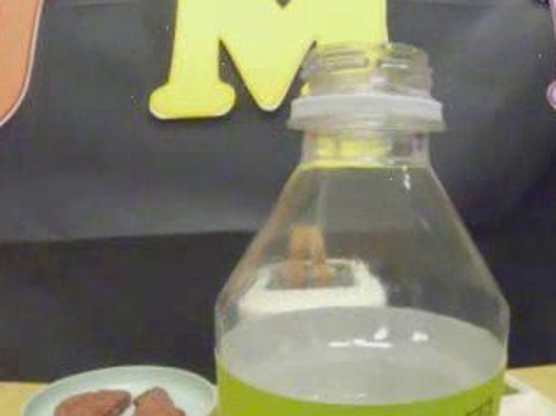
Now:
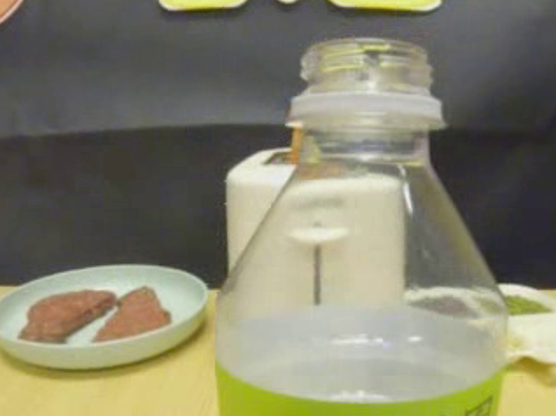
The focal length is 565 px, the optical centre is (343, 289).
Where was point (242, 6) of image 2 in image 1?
[227, 114]
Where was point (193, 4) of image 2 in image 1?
[181, 112]
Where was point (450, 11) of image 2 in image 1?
hidden
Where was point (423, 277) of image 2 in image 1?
moved
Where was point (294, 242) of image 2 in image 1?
moved
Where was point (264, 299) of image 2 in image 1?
moved
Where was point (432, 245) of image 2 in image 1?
moved
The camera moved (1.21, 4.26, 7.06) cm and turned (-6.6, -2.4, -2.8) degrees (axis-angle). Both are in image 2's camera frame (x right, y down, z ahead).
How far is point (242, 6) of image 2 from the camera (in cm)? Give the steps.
Same point in image 1: (227, 114)
Lens distortion: too large to triangulate
Depth by eye ~ 55.5 cm
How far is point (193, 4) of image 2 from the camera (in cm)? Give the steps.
Same point in image 1: (181, 112)
Lens distortion: too large to triangulate
Depth by eye ~ 54.8 cm
